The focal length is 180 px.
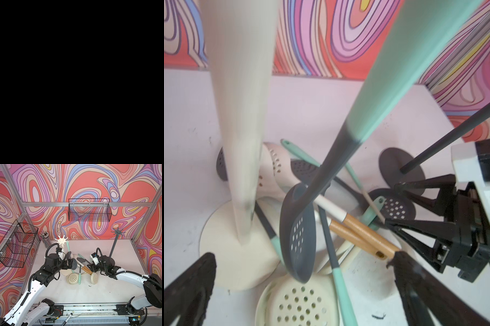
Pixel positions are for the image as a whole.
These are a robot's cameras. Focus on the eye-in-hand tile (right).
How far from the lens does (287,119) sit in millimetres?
462

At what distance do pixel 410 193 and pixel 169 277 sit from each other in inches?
15.44

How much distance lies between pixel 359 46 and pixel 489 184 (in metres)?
0.535

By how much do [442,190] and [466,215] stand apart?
0.059m

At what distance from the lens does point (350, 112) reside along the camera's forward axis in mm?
72

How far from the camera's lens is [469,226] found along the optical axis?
22.8cm

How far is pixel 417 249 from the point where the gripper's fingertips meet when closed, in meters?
0.225

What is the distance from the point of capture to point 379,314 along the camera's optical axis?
1.112ft

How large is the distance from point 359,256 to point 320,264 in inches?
3.24

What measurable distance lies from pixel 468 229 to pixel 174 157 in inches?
18.26

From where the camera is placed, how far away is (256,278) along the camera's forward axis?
0.285m

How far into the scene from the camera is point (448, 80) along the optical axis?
2.656 ft

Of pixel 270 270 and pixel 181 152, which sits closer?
pixel 270 270

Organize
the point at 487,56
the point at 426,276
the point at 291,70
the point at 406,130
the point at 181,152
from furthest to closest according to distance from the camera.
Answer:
the point at 487,56
the point at 406,130
the point at 291,70
the point at 181,152
the point at 426,276

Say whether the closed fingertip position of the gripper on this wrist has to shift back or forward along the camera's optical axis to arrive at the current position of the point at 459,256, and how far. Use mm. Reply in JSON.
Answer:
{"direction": "forward", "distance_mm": 134}

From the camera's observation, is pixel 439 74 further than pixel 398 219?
Yes

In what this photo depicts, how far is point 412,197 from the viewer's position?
32.3 cm

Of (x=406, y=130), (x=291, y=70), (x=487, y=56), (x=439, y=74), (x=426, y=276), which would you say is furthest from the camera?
(x=439, y=74)

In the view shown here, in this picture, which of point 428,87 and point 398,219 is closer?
point 398,219

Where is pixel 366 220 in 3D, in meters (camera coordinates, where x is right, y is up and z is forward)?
(0.075, -0.107, 0.378)

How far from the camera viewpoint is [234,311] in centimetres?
25.8

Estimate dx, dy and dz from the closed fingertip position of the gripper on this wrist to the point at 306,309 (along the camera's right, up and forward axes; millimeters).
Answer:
(-17, -137, 152)

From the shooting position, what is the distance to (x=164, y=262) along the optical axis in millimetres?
246

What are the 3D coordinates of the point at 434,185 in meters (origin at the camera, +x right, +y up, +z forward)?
(0.156, -0.030, 0.293)

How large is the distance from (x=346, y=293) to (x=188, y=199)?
29.5 centimetres

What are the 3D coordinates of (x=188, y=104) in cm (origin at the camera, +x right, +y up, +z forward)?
(-31.5, 12.4, 37.4)

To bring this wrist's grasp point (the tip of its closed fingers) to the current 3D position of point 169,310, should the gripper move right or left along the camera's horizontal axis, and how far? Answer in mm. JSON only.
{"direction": "left", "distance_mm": 43}
